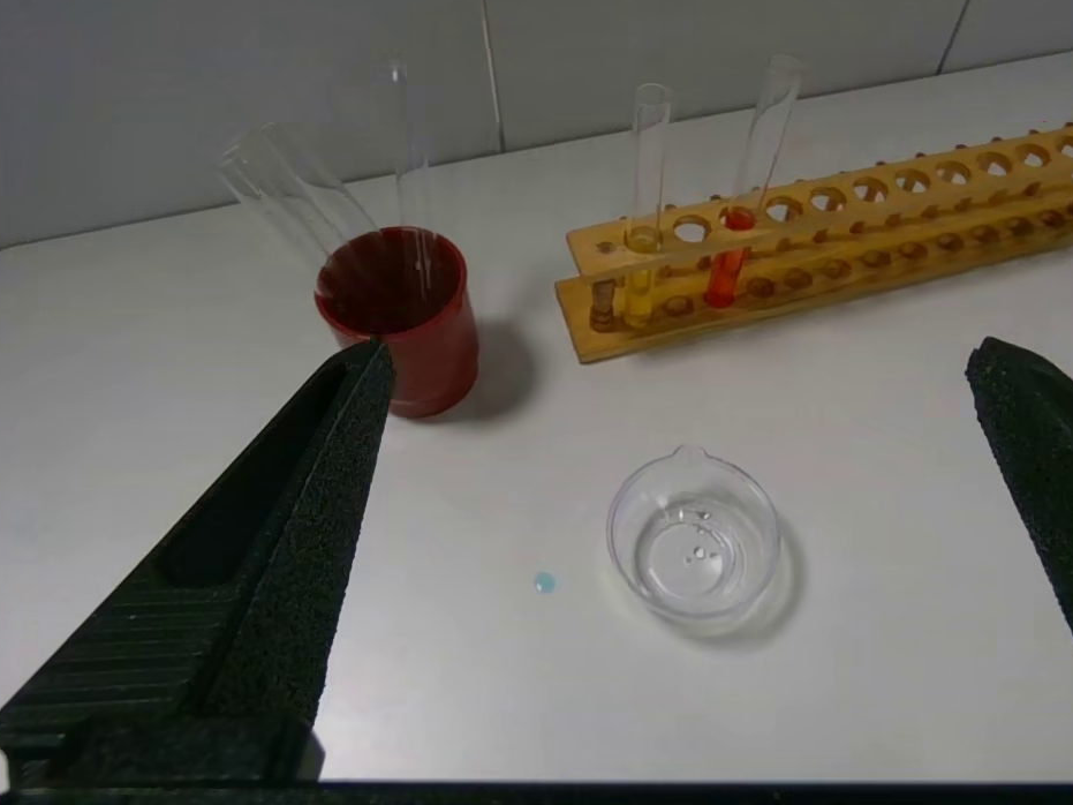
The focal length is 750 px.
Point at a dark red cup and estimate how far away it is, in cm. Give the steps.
Position in the image: (375, 305)
Opposite edges: (362, 237), (460, 399)
Size in pixels = sqrt((460 - 362)^2 + (399 - 237)^2) = 189 px
True size: about 10.9 cm
Depth = focal length * true size / size in pixels = 750 * 10.9 / 189 = 43.3 cm
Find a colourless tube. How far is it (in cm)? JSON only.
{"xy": [645, 241], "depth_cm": 43.4}
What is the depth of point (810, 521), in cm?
42.4
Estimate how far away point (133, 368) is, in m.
0.474
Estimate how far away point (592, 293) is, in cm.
46.9
